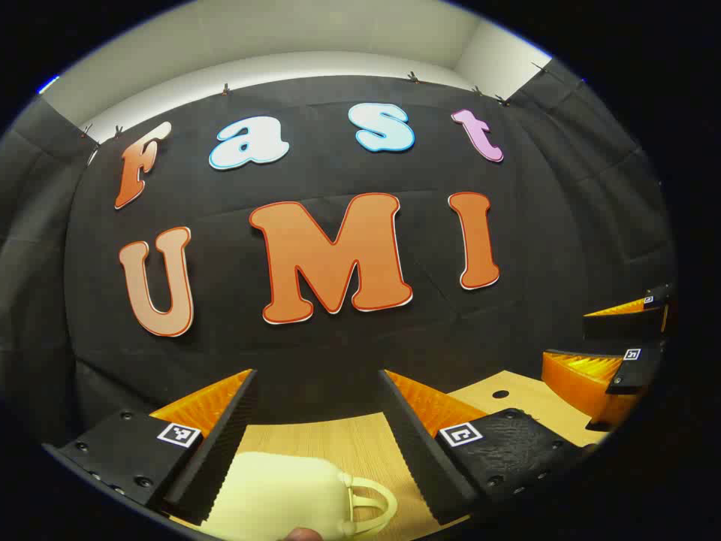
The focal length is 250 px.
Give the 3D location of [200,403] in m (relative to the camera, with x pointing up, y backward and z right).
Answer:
(-0.071, -0.076, -0.070)

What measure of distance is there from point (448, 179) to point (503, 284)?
407 millimetres

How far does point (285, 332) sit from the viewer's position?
22.43 inches

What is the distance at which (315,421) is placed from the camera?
59.4 cm

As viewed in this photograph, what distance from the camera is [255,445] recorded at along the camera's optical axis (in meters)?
0.494

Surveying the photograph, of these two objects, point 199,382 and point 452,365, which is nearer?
point 199,382

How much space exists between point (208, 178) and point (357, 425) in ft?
3.126

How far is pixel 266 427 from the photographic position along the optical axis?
60.1cm

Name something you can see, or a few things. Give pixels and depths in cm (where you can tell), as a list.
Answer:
- handle (371, 503)
- pale yellow suitcase (279, 491)
- black cloth wall (318, 338): 58.9 cm
- wooden table (355, 442): 51.7 cm

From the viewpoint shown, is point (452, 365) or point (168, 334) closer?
point (168, 334)

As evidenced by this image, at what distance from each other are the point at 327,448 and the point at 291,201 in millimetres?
779

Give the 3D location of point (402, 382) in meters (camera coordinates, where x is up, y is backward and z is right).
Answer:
(-0.071, -0.122, 0.027)

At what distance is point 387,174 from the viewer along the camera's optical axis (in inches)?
24.89

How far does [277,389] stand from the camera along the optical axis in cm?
56.4

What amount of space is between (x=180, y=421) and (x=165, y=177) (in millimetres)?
758

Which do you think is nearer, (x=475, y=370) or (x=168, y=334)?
(x=168, y=334)

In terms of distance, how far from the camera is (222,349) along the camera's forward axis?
52.8 cm

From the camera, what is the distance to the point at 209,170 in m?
0.522
